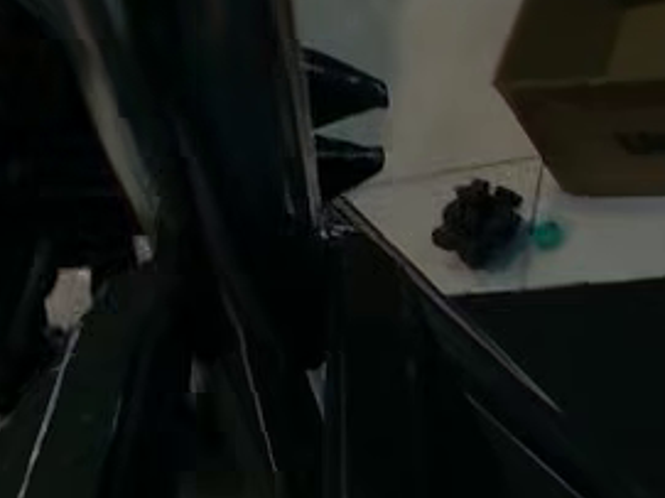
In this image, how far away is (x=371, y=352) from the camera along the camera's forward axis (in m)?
0.081

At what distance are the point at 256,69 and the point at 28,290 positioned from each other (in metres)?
0.128

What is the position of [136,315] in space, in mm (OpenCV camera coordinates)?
(-17, 6, 88)

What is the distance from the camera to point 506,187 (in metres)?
1.034

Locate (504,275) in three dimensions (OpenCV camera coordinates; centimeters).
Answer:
(16.9, 2.5, 96.8)

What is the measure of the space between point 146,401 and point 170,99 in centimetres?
2.4

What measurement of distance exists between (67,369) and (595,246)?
88.9 centimetres

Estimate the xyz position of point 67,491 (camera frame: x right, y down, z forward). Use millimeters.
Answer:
(-19, 17, 72)

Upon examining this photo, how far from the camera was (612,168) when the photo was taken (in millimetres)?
909

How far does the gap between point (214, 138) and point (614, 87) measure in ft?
2.586

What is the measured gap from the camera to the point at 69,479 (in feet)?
0.239

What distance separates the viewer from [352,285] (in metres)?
0.087

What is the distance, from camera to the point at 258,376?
0.097m

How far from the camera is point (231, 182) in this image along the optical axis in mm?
84

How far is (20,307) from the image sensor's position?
19.0 cm

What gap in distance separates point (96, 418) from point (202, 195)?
20 mm

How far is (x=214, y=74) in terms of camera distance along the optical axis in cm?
7.6
